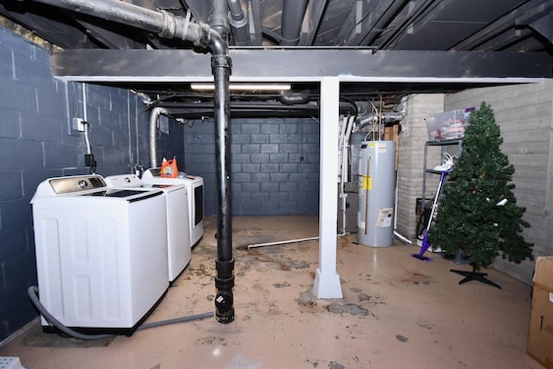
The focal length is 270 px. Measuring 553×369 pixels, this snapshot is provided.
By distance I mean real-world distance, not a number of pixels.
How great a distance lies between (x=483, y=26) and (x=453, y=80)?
0.46 meters

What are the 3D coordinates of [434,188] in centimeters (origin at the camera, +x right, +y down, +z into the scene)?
(250, 6, 433)

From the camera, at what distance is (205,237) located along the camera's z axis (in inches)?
184

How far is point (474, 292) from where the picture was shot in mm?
2789

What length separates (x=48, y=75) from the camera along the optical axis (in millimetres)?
2316

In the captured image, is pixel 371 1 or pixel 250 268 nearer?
pixel 371 1

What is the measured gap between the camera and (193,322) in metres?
2.26

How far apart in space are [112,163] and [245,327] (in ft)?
7.81

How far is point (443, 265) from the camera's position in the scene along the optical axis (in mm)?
3533

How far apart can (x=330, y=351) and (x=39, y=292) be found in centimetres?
218

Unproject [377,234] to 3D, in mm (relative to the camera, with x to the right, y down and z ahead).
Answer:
(1553, 772, 4204)

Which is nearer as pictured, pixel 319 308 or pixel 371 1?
pixel 371 1

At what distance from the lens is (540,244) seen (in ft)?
9.48

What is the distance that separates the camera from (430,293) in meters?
2.77

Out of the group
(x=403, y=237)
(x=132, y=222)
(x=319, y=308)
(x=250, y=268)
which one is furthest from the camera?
(x=403, y=237)

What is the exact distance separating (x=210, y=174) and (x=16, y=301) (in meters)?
4.40

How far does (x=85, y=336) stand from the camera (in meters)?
1.97

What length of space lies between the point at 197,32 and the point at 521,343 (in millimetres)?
3243

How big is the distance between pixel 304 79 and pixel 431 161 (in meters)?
2.83

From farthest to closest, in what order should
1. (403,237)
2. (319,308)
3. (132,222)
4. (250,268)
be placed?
(403,237), (250,268), (319,308), (132,222)

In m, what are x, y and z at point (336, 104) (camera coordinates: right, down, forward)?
(0.56, -0.75, 2.56)

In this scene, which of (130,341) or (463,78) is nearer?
(130,341)

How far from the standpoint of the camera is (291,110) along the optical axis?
455cm
